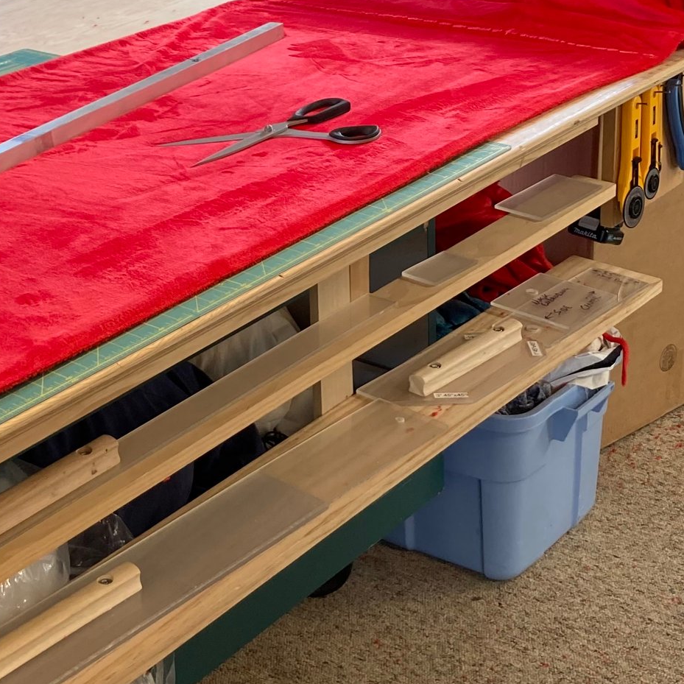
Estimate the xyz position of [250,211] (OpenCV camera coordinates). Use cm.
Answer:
(-9, -13, 152)

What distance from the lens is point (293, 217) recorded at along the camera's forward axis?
151 centimetres

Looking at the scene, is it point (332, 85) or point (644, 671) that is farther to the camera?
point (644, 671)

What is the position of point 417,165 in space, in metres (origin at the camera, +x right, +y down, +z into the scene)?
(0.08, -0.19, 1.64)

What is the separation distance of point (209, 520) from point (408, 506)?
1.82 ft

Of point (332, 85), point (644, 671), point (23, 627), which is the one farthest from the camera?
point (644, 671)

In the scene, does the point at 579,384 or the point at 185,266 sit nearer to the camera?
the point at 185,266

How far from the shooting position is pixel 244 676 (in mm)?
2221

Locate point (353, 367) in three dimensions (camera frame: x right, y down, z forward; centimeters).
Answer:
(1, 3, 193)

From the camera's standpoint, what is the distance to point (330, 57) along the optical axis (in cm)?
198

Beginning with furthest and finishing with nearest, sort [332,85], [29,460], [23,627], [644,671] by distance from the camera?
[644,671] → [332,85] → [29,460] → [23,627]

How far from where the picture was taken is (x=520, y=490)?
2339mm

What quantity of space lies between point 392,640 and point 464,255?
733 mm

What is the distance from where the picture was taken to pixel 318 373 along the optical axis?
159cm

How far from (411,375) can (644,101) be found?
0.57 m

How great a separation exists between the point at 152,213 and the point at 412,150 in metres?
0.33

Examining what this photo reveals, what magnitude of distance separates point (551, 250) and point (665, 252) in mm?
284

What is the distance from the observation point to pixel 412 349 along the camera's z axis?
210 centimetres

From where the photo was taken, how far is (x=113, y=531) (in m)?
1.63

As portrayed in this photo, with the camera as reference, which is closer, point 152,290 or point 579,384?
point 152,290

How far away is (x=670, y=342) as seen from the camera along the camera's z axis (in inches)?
111

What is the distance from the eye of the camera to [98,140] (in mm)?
1714

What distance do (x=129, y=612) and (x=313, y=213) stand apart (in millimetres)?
429
